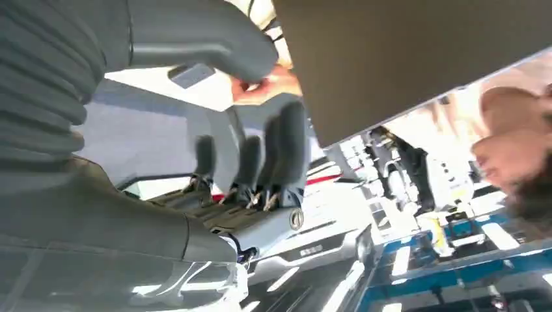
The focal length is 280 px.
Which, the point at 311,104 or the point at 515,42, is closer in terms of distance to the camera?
the point at 515,42

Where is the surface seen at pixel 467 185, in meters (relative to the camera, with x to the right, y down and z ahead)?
(1.184, 0.171, 1.734)

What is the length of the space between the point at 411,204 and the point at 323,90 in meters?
1.760

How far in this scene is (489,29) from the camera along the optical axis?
9.09 inches

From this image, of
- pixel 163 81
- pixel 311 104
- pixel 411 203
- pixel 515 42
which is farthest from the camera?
pixel 411 203

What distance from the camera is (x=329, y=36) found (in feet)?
1.043

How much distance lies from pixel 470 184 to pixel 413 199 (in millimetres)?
346

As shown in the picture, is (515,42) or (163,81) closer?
(515,42)

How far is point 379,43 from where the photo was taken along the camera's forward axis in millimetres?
283

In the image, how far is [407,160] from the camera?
1887 millimetres

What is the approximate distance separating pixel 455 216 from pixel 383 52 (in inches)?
76.01

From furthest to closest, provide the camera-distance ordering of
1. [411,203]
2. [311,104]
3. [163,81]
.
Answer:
[411,203] > [163,81] > [311,104]

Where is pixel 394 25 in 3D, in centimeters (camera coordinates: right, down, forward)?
(11.8, -13.2, 27.9)

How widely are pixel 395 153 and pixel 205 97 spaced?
64.30 inches

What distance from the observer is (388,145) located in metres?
1.959

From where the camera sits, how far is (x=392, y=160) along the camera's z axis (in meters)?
1.874

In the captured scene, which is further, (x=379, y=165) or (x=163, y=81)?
(x=379, y=165)

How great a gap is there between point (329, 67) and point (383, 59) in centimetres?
5.6

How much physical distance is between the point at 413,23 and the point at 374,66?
2.08 inches

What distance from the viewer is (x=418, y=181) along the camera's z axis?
1850 mm

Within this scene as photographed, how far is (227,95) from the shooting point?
63.0 centimetres

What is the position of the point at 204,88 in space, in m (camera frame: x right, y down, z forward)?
(-0.144, -0.140, 0.563)

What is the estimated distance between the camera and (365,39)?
0.960 ft
